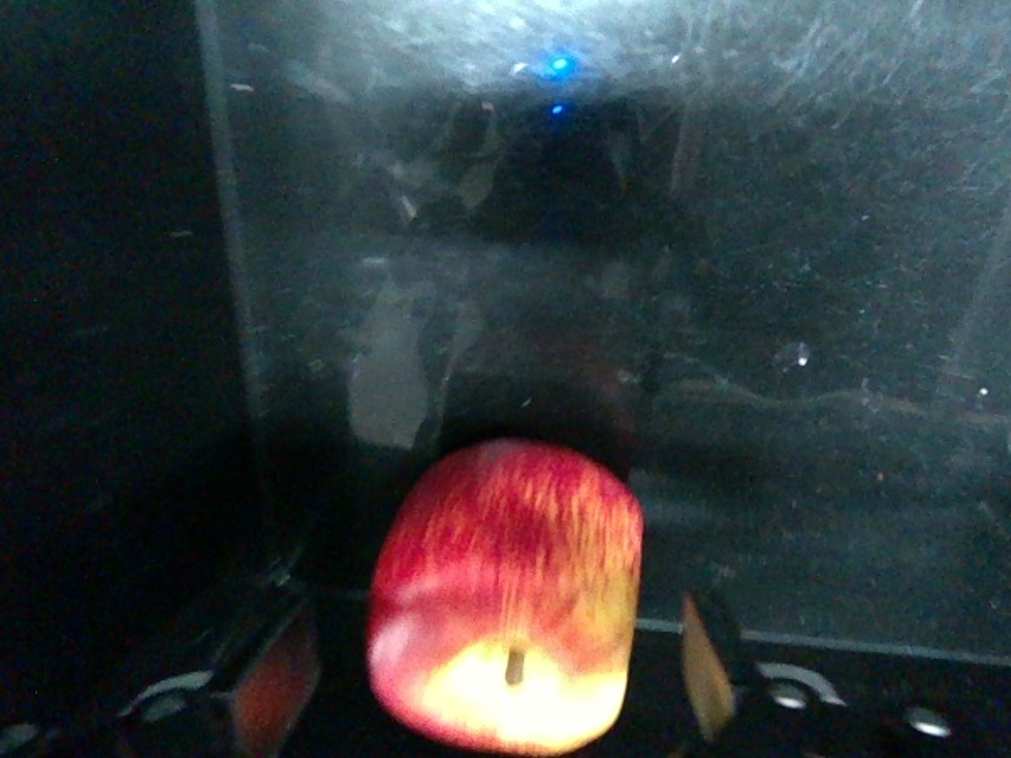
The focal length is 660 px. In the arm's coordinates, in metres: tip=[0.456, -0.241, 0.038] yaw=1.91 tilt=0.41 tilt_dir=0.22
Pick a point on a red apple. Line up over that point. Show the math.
Red apple: at (506, 615)
Going straight down, the gripper lands at: (503, 609)
Offset right in the picture: about 0.003 m
Offset up in the picture: about 0.014 m
Picture right, in the arm's axes = (cos(yaw), sin(yaw)) = (cos(1.91), sin(1.91)) = (-0.333, 0.943)
Picture up, in the arm's axes = (-sin(yaw), cos(yaw)) = (-0.943, -0.333)
Move = offset right * picture right + offset up * picture up = 0.003 * (-0.333, 0.943) + 0.014 * (-0.943, -0.333) = (-0.014, -0.002) m
Goal = tip + move = (0.456, -0.241) + (-0.014, -0.002) = (0.442, -0.243) m
Distance to move = sqrt((-0.014)^2 + (-0.002)^2) = 0.014 m
Lined up before moving (within 0.02 m)? 0.014 < 0.02, so yes
